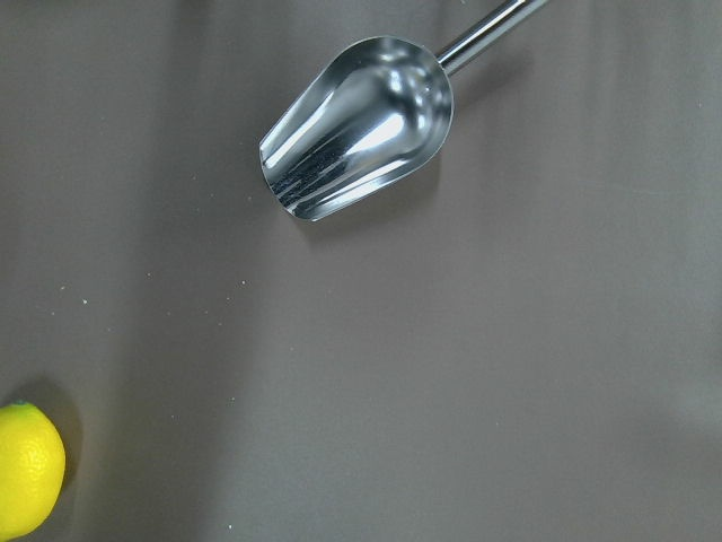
<question>Estimate depth: the metal scoop seen at (x=361, y=125).</question>
<answer>0.374m</answer>
<question>Tell me the distance between the camera and the surface at (x=476, y=248).</question>
<answer>0.399m</answer>
<question>Find the depth of the surface at (x=387, y=136).</question>
<answer>0.375m</answer>
<question>At what distance from the camera does the surface at (x=50, y=61) appear?</question>
<answer>0.394m</answer>
<question>From the camera, how far is the surface at (x=569, y=20)?</question>
<answer>0.408m</answer>
<question>If you stretched a string from the surface at (x=569, y=20) straight to the metal scoop seen at (x=361, y=125), how long would it be?</question>
<answer>0.190m</answer>
